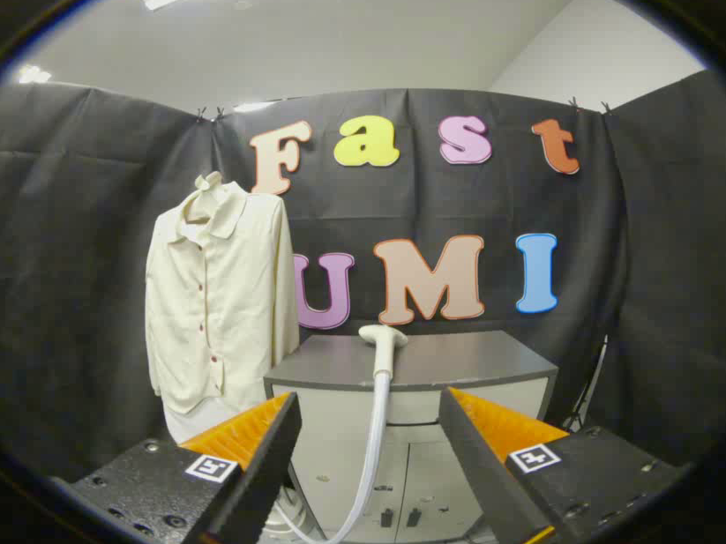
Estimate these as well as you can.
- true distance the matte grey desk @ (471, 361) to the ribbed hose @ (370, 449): 27.5 cm
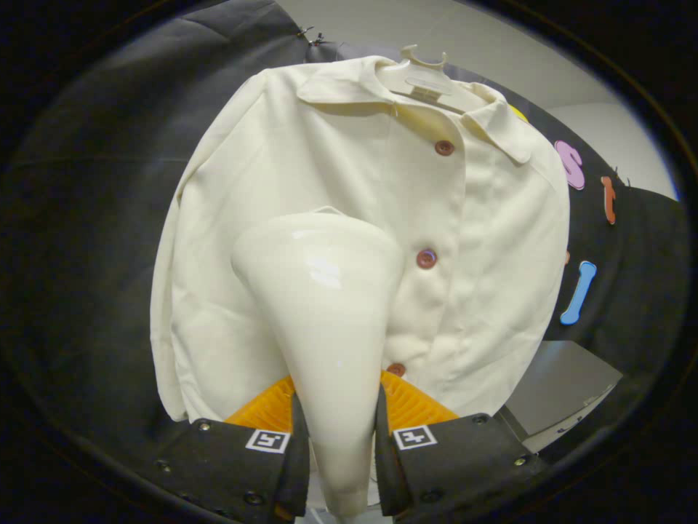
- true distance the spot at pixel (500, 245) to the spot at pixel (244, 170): 20.8 cm
